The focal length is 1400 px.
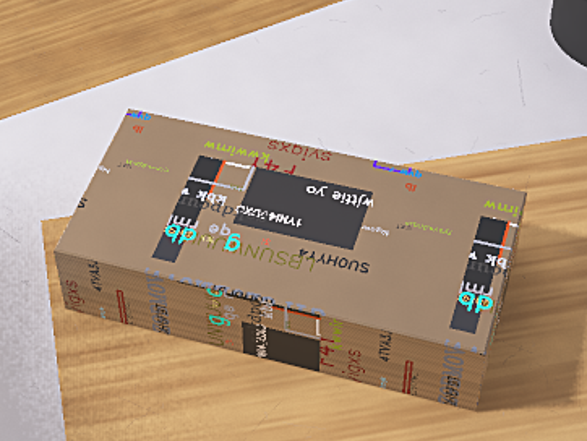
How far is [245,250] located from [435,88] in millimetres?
171

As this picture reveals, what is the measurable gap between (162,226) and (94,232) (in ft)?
0.094

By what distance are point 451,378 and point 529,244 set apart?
0.320ft

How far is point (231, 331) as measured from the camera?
1.906ft

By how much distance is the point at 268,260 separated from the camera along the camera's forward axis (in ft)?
1.874

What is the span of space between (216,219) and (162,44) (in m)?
1.094

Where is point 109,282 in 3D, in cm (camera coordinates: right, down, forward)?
(-7.7, 2.6, 58.1)

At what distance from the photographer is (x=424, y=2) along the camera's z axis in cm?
74.0

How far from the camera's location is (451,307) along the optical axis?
55.6 centimetres

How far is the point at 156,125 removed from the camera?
622 millimetres

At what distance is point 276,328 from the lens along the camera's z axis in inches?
22.42

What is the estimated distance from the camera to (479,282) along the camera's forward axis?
1.849 feet

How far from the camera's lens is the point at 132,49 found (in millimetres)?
1647

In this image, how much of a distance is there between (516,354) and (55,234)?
212 millimetres

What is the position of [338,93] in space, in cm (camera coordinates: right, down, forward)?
(2.2, -6.3, 69.6)

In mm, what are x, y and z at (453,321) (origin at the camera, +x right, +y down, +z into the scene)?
(62, 40, 551)

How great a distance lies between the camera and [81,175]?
0.660m
